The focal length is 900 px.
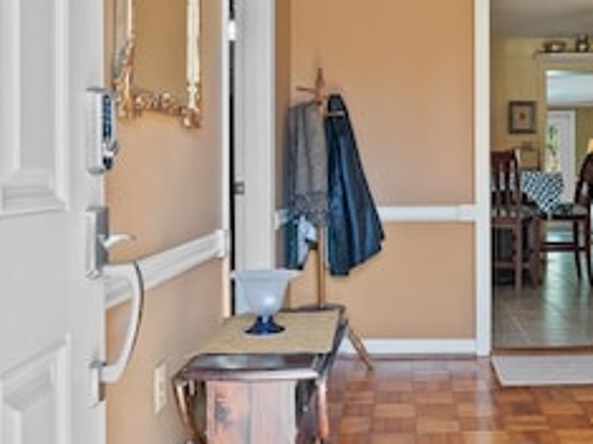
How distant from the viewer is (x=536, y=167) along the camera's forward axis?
32.4ft

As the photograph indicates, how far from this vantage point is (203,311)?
2898 mm

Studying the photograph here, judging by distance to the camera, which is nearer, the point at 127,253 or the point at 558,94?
the point at 127,253

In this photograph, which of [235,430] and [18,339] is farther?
[235,430]

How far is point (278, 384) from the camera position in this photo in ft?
6.93

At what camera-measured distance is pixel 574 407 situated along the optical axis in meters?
3.72

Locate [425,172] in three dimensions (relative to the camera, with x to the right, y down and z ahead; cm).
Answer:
(69, -26, 471)

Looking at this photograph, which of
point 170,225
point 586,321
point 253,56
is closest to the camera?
point 170,225

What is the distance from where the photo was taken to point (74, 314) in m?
1.28

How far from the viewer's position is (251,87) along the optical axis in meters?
4.00

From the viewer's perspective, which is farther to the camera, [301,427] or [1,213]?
[301,427]

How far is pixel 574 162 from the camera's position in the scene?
13.7 metres

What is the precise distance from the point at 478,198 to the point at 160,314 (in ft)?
8.58

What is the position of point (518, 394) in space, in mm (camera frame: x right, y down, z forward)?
(992, 769, 3952)

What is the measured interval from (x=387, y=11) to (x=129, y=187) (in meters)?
2.83

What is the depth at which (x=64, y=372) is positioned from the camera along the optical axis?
1.26 m

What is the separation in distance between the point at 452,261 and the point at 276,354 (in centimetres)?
266

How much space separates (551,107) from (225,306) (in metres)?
11.0

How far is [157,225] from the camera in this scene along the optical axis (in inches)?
94.7

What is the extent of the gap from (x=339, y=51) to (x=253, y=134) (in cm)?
98

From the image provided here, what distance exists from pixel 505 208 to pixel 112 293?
5.38m

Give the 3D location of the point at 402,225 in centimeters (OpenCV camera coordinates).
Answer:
(57, 2, 473)

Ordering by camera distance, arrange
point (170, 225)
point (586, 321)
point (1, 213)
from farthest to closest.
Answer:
point (586, 321)
point (170, 225)
point (1, 213)
